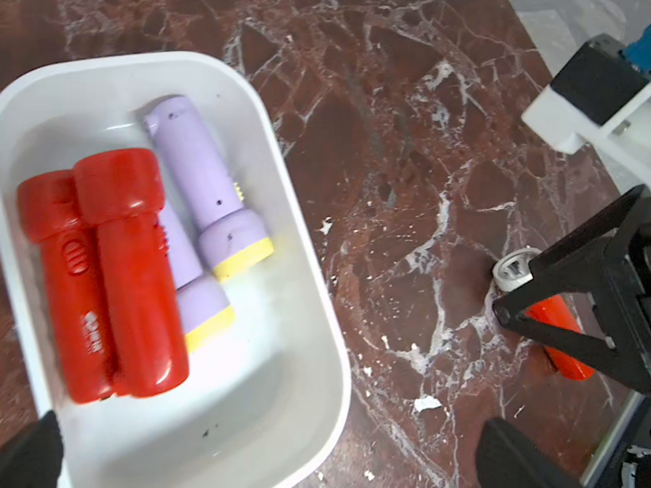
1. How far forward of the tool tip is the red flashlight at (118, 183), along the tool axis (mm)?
144
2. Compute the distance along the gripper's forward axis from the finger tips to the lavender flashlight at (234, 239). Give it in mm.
172
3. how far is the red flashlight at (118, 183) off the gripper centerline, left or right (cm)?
left 7.9
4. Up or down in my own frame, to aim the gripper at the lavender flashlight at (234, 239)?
down
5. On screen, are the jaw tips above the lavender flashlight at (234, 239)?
no
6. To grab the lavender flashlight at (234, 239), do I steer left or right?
left
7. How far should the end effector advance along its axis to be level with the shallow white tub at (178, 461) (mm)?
109
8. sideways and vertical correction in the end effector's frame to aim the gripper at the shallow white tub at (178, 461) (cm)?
left 5.6, then down 17.3
